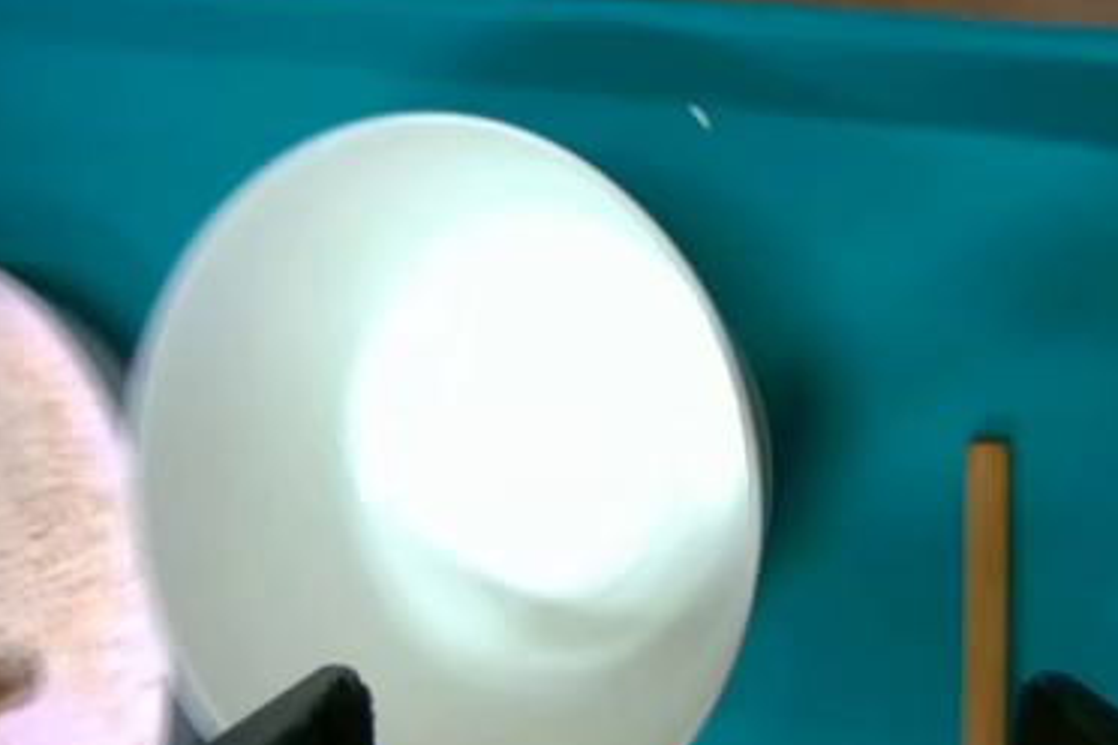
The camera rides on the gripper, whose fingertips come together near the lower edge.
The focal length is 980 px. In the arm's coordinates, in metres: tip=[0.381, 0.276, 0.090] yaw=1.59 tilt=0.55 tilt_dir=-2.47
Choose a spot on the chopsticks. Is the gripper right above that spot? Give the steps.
Chopsticks: pixel (984, 671)
Spot straight below the gripper: (862, 556)
Offset right in the image ~ 0.022 m
Offset up in the image ~ -0.018 m
Image right, in the arm's axes = (cos(yaw), sin(yaw)) = (cos(1.59), sin(1.59)) = (-0.019, 1.000)
Image up, in the arm's axes = (-sin(yaw), cos(yaw)) = (-1.000, -0.019)
Move = offset right * image right + offset up * image up = 0.022 * (-0.019, 1.000) + (-0.018) * (-1.000, -0.019) = (0.018, 0.022) m
Goal = tip + move = (0.381, 0.276) + (0.018, 0.022) = (0.399, 0.298) m
Length of the move = sqrt(0.018**2 + 0.022**2) = 0.028 m
Lined up (within 0.02 m)? 0.028 >= 0.02, so no
